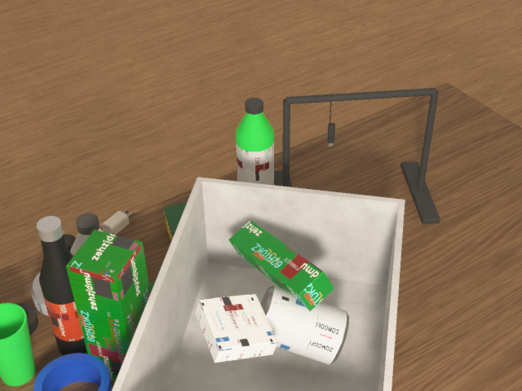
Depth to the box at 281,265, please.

Approx. 1.01 m.

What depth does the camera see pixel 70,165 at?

Approx. 2.66 m.

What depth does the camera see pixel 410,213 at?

Approx. 1.32 m.

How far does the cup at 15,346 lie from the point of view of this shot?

Approx. 1.00 m.

